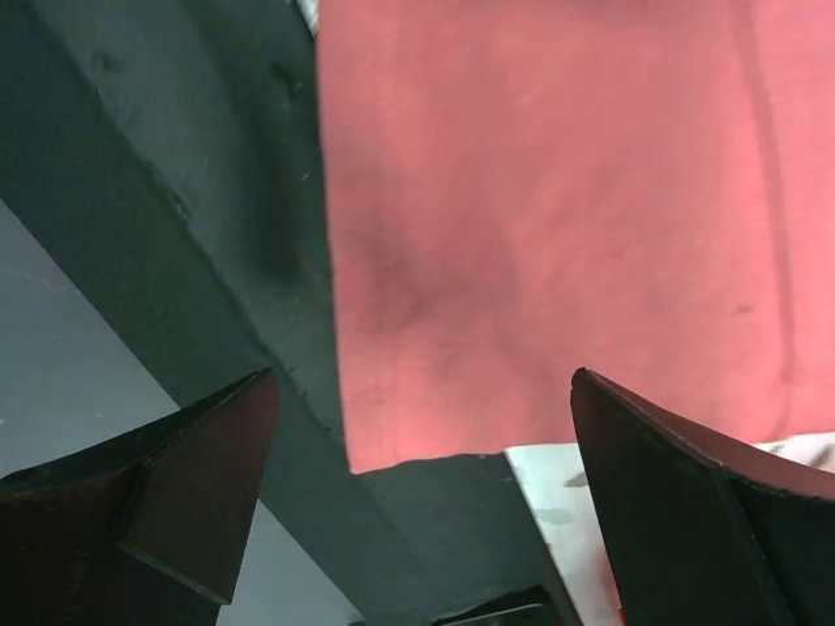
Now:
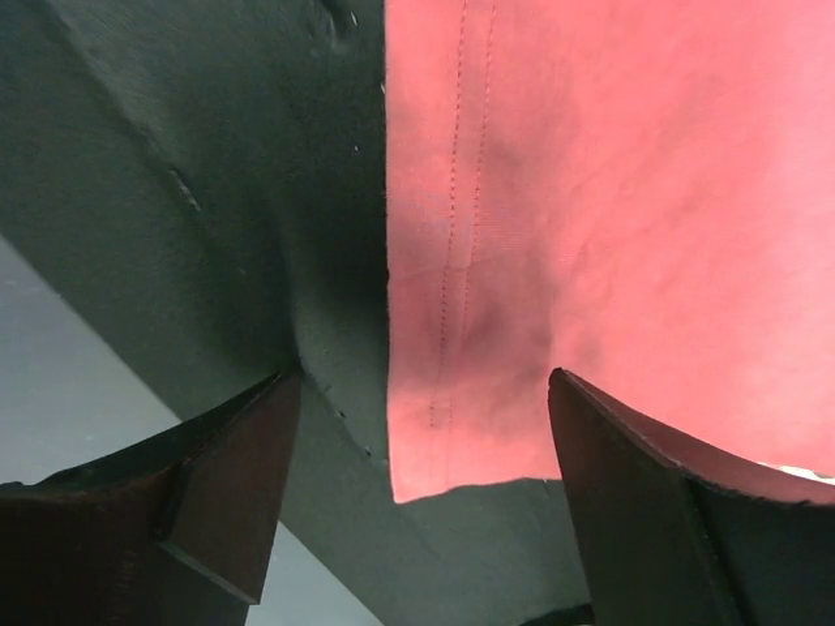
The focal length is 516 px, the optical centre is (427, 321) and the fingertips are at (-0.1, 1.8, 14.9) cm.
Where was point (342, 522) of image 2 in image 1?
[309, 495]
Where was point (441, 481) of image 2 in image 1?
[391, 455]
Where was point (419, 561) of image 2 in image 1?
[379, 535]
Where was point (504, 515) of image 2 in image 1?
[449, 491]
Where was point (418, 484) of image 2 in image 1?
[371, 457]
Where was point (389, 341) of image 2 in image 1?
[336, 327]
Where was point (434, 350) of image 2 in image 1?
[373, 335]
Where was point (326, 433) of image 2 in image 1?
[293, 411]
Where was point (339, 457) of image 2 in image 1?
[304, 432]
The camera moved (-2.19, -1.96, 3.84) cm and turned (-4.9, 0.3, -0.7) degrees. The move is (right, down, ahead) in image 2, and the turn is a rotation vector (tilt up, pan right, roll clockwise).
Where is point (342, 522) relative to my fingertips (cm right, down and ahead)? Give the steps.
Match in image 1: (309, 495)
Lens distortion: small
Corrected for the turn = (309, 495) rotated by (4.9, -0.3, 0.7) degrees = (307, 446)
Parallax in y = 446 - 522 = -76 px
Pixels from centre = 446 - 321 = 125 px
Depth = (focal length * move down - pixels from centre * move ahead) / parallax = (516 * (-1.96) - 125 * 3.84) / (-76) = (-1011.36 - 480) / (-76) = -1491.36 / (-76) = 19.6 cm
Right of the camera = (x - centre x) * depth / focal length = (342 - 427) * 19.6 / 516 = -3.2 cm
Down from the camera = (y - centre y) * depth / focal length = (522 - 321) * 19.6 / 516 = 7.6 cm
From the fingertips = (right, down, depth) - fingertips = (-3.2, 7.6, 19.6) - (-0.1, 1.8, 14.9) = (-3.1, 5.8, 4.7) cm
Is that point where the fingertips would close? no
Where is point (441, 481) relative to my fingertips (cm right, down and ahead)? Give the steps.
Match in image 1: (391, 455)
Lens distortion: small
Corrected for the turn = (391, 455) rotated by (4.9, -0.3, 0.7) degrees = (388, 408)
Parallax in y = 408 - 481 = -73 px
Pixels from centre = 408 - 321 = 87 px
Depth = (focal length * move down - pixels from centre * move ahead) / parallax = (516 * (-1.96) - 87 * 3.84) / (-73) = (-1011.36 - 334.08) / (-73) = -1345.44 / (-73) = 18.4 cm
Right of the camera = (x - centre x) * depth / focal length = (441 - 427) * 18.4 / 516 = 0.5 cm
Down from the camera = (y - centre y) * depth / focal length = (481 - 321) * 18.4 / 516 = 5.7 cm
From the fingertips = (right, down, depth) - fingertips = (0.5, 5.7, 18.4) - (-0.1, 1.8, 14.9) = (0.6, 3.9, 3.5) cm
Is that point where the fingertips would close? no
